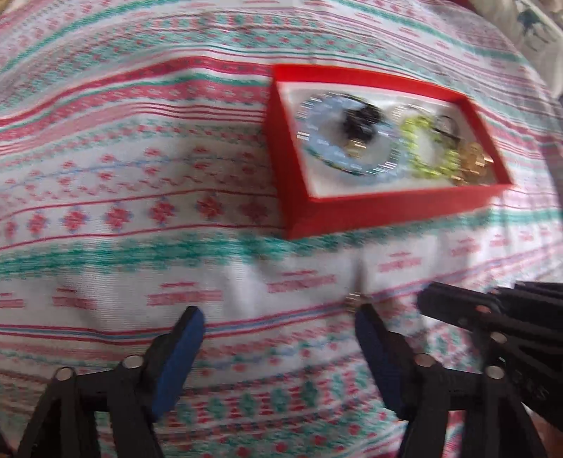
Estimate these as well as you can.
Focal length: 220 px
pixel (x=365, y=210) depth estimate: 13.3 centimeters
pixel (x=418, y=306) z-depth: 14.7 centimeters
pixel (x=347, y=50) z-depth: 20.0 centimeters
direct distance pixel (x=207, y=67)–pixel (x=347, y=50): 13.8 centimeters
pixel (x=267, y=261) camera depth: 15.2 centimeters
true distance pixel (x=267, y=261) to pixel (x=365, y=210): 6.3 centimeters
